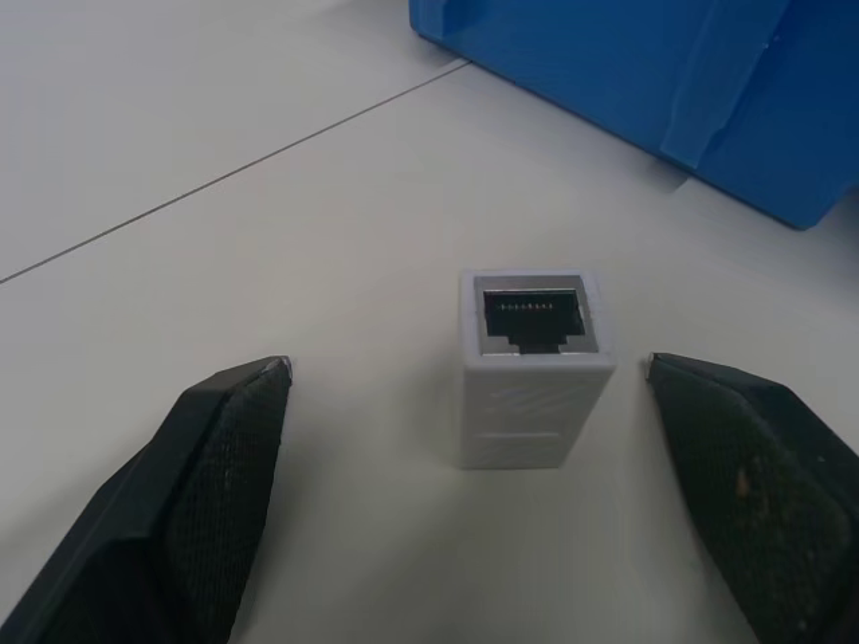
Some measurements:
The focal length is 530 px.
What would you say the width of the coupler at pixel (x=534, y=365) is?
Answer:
0.8 inches.
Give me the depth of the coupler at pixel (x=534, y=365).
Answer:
2.9 inches.
